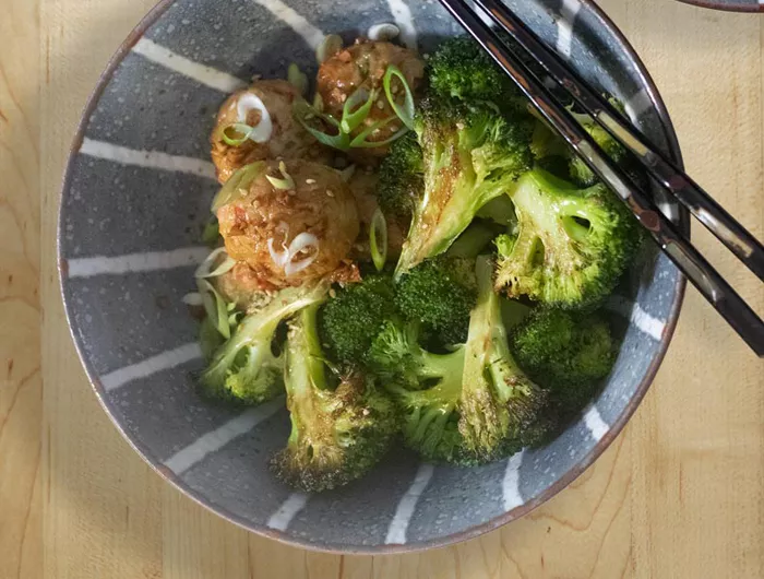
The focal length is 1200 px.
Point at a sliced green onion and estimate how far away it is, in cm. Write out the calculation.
Location: (407, 95)
Edge pixels: (389, 66), (412, 128)
Span in the image = sqrt((412 - 389)^2 + (128 - 66)^2) = 66 px
True span ≈ 2.0 cm
Distance = focal length * true span / span in the image = 1200 * 2.0 / 66 = 36.4 cm
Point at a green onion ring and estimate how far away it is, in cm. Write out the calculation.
Location: (379, 239)
Edge pixels: (378, 208), (379, 270)
Span in the image = sqrt((379 - 378)^2 + (270 - 208)^2) = 62 px
True span ≈ 1.9 cm
Distance = focal length * true span / span in the image = 1200 * 1.9 / 62 = 36.8 cm
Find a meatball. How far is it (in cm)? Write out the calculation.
Location: (293, 224)
Edge pixels: (221, 229), (357, 219)
Span in the image = sqrt((357 - 221)^2 + (229 - 219)^2) = 136 px
True span ≈ 4.0 cm
Distance = focal length * true span / span in the image = 1200 * 4.0 / 136 = 35.3 cm
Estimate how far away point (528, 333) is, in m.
0.347
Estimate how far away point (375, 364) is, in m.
0.364
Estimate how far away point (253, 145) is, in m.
0.365
